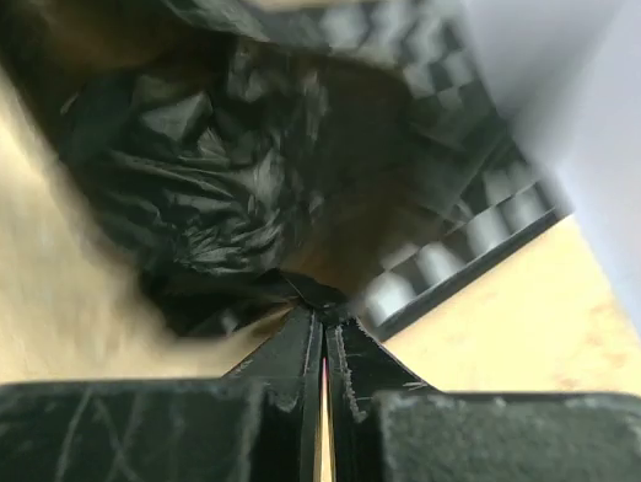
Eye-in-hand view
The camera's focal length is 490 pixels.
| measured depth of the spot at pixel [409, 5] (cm) | 53.1 |
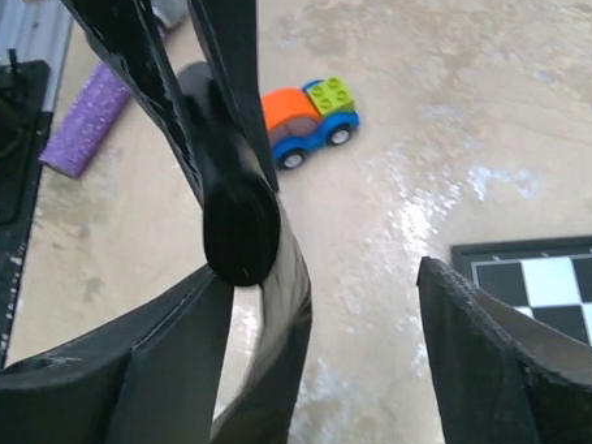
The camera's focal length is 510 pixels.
| measured depth of the spot at pixel [95, 3] (cm) | 12.2 |
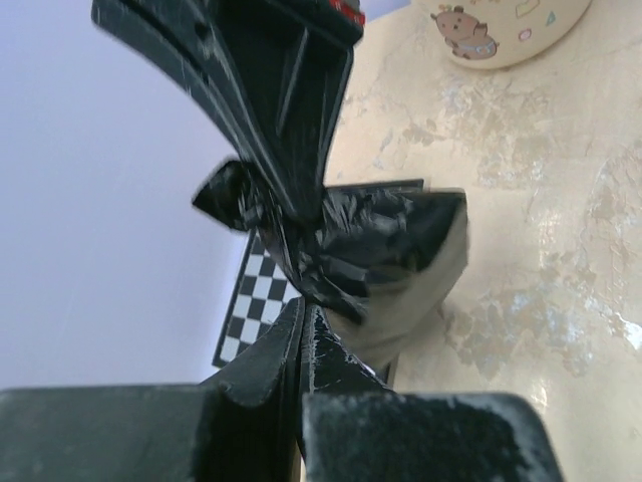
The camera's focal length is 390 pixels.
| measured depth of the spot at pixel [403, 85] (cm) | 63.9 |
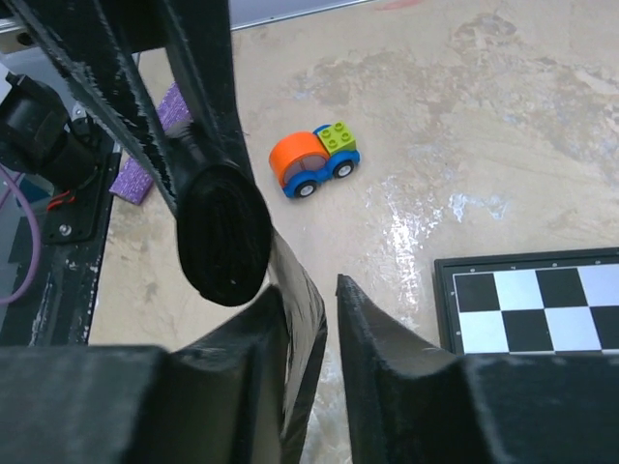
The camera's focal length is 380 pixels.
| measured depth of the spot at pixel [335, 97] (cm) | 49.0 |
